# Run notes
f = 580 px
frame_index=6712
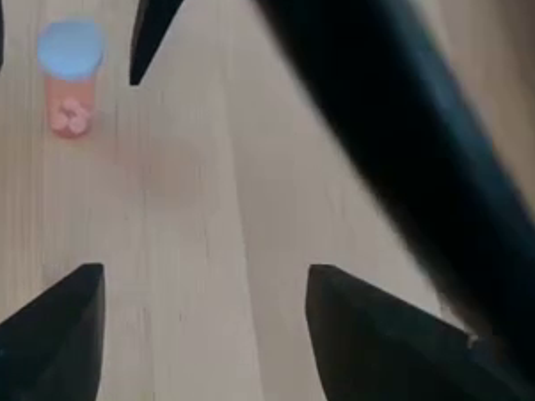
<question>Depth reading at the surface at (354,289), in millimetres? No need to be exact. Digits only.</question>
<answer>99</answer>
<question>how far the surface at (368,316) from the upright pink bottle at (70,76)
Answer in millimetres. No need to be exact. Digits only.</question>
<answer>172</answer>
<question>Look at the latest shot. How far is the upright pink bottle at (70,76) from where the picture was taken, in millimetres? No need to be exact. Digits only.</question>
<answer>218</answer>
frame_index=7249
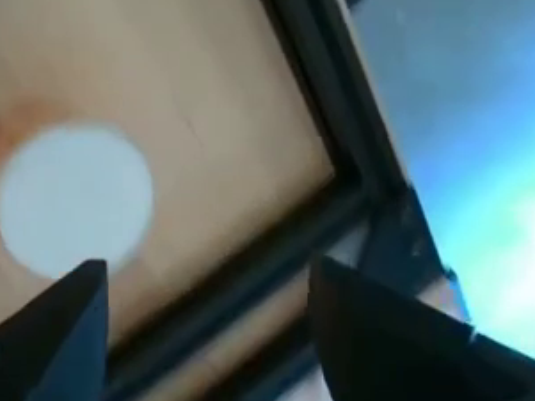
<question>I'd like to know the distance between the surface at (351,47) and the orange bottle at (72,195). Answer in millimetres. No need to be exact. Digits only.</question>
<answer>143</answer>
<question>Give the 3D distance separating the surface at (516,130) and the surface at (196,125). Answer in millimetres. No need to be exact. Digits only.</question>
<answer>1690</answer>
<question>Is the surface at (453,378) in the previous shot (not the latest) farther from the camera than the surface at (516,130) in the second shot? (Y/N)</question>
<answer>N</answer>
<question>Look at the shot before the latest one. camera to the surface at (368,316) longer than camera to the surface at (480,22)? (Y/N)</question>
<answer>N</answer>
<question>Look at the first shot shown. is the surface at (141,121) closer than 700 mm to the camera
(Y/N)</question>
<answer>Y</answer>
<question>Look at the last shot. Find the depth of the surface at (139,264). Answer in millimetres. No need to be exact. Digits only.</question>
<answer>246</answer>
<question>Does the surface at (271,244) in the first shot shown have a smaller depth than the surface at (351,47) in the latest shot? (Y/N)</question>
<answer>N</answer>
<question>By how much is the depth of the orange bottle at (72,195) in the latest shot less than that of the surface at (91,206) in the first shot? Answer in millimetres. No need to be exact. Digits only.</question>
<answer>115</answer>
